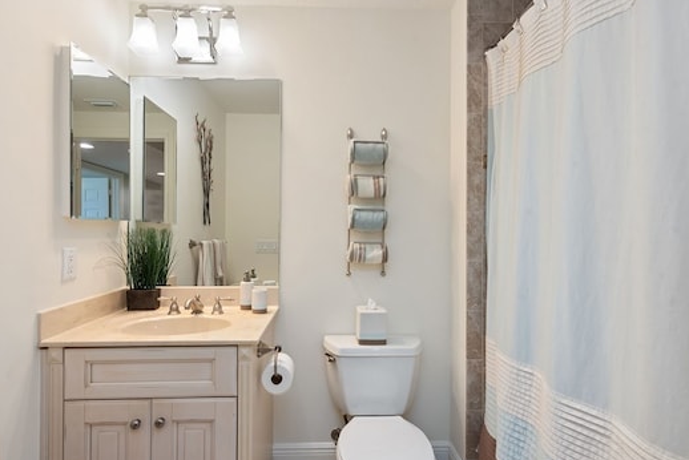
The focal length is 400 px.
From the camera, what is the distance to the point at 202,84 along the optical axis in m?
2.00

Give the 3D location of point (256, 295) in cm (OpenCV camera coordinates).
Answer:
(-42, 31, 186)

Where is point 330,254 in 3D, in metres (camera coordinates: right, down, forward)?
(-0.07, 0.12, 2.02)

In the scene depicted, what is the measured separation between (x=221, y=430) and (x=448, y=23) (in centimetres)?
210

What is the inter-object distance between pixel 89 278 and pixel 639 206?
1.87m

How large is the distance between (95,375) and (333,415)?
1.14 metres

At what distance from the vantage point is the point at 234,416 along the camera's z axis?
1.37 metres

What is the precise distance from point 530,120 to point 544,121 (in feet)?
0.25

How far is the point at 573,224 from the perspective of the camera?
1.04 metres

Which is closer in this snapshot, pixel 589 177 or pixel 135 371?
pixel 589 177

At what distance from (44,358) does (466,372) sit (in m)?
1.66

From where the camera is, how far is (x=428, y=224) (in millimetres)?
2039

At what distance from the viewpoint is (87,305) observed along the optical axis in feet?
5.21

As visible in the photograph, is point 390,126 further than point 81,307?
Yes

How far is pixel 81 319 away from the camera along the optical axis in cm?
155

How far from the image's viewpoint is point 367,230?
1973mm

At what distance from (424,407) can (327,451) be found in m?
0.54

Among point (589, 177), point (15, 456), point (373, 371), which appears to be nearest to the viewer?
point (589, 177)

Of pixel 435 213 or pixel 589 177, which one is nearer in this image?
pixel 589 177

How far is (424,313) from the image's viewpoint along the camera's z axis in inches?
80.3

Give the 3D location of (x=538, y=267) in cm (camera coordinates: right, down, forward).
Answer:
(61, 12, 128)

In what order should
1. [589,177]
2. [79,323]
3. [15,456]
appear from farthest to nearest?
[79,323], [15,456], [589,177]

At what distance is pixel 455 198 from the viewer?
1973 millimetres
